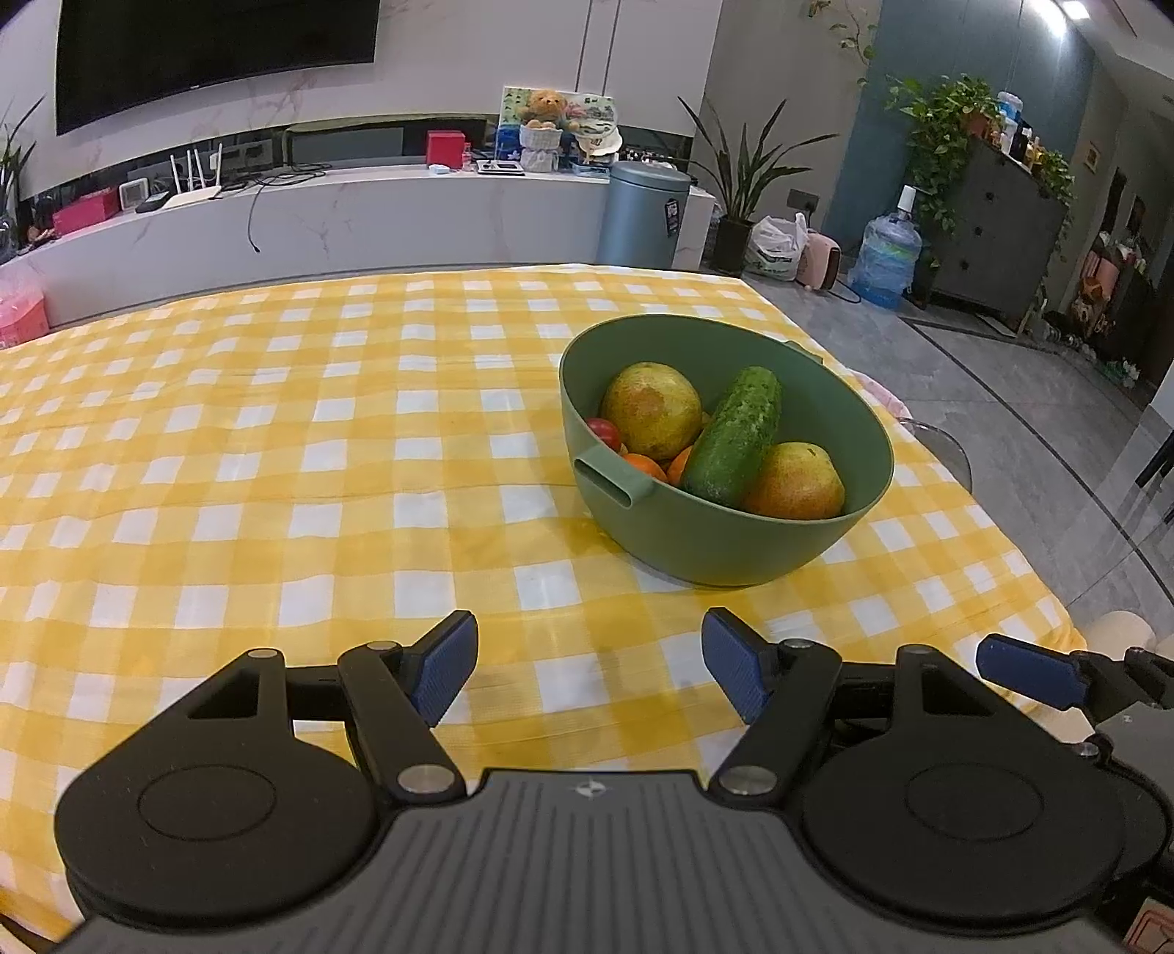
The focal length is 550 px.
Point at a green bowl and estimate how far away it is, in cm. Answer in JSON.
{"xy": [690, 538], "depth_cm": 23.4}
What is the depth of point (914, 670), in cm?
8.2
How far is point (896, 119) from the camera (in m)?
1.75
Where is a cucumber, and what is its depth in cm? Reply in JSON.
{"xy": [727, 455], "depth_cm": 25.4}
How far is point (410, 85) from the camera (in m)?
1.33
